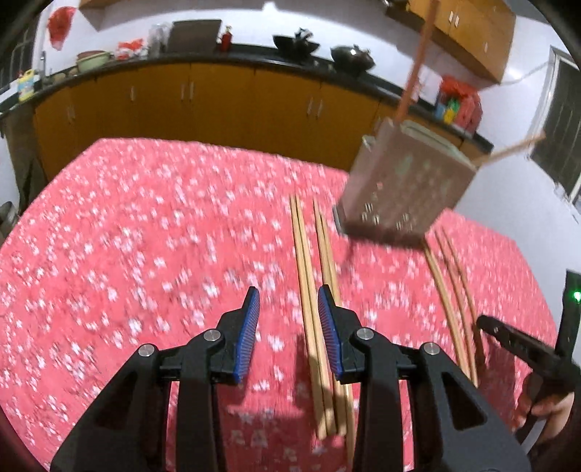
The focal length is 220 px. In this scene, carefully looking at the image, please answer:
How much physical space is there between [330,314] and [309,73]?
1311 millimetres

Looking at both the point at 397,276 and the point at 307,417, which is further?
the point at 397,276

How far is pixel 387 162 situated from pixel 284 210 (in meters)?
0.134

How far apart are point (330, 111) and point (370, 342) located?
4.491 ft

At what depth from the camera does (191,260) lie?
0.192 m

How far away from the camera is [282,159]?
1.181ft

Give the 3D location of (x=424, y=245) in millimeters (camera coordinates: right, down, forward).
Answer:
(202, 15, 294)

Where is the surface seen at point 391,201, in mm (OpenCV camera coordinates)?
(113, -39, 230)

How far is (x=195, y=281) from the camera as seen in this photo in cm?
17.9

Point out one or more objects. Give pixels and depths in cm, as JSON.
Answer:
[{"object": "perforated metal utensil holder", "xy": [407, 188], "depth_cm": 21.5}, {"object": "red flowered tablecloth", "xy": [127, 236], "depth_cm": 18.8}]

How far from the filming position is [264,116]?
1191 millimetres

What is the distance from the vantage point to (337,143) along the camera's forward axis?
1.336 m

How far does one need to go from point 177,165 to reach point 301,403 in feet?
1.073

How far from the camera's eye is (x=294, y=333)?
16.9cm

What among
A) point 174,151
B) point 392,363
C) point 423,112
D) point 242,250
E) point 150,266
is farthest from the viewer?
point 423,112

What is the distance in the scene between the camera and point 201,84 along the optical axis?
99.8 cm

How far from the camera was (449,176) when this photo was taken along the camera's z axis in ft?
0.648

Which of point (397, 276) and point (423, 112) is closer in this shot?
point (397, 276)
